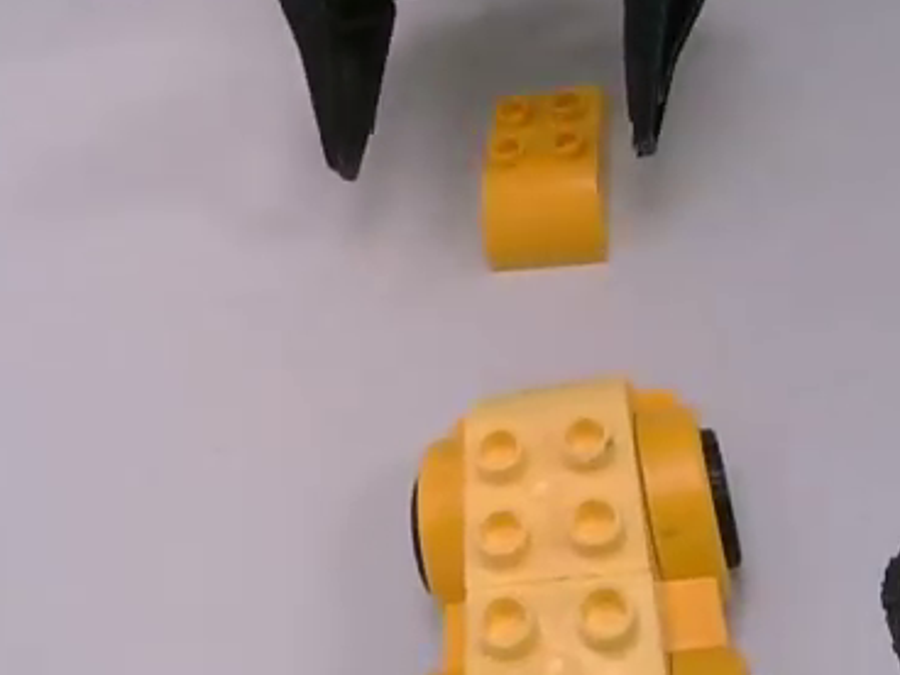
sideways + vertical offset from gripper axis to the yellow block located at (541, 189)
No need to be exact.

right: 0.03 meters, then down: 0.03 meters

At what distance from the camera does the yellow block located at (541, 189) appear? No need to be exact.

0.25 meters

